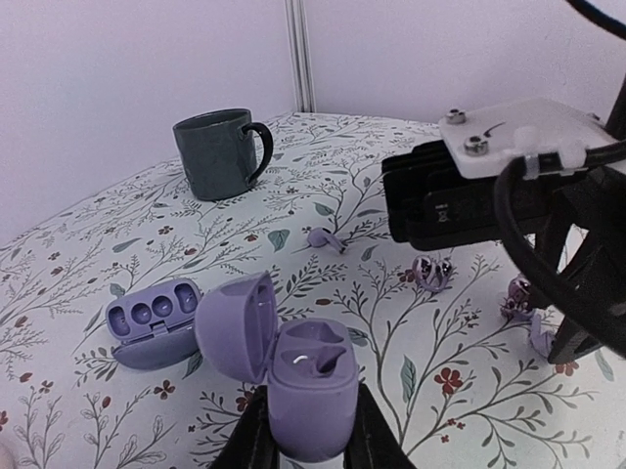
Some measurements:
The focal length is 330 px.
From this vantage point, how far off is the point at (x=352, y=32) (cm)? approximately 63.0 cm
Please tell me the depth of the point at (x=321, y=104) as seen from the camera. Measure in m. approximately 0.767 m
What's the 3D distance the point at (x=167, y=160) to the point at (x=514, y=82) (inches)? approximately 25.1 in
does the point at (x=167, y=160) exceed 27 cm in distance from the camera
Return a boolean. true
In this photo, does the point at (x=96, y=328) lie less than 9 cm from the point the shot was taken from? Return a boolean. false
